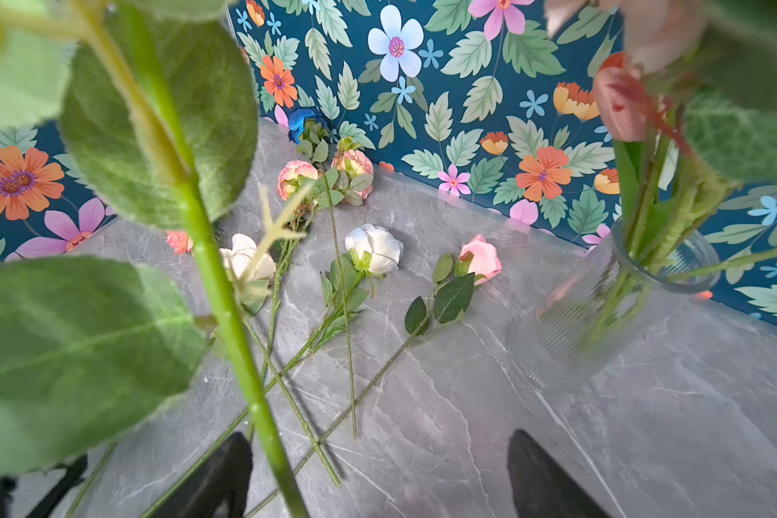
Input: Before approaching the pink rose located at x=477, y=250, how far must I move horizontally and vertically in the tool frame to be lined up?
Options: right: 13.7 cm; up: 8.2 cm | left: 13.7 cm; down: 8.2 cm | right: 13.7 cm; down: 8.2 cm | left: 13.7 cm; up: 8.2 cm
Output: right: 13.7 cm; down: 8.2 cm
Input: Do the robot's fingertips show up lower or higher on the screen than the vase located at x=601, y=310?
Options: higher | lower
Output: lower
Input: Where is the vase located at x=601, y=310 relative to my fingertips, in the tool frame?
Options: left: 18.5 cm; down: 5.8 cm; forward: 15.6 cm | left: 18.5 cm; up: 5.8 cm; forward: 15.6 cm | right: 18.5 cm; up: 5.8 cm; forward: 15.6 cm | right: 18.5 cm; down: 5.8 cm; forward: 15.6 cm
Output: right: 18.5 cm; down: 5.8 cm; forward: 15.6 cm
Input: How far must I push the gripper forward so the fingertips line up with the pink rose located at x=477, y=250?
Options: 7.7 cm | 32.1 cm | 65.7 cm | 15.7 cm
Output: 32.1 cm
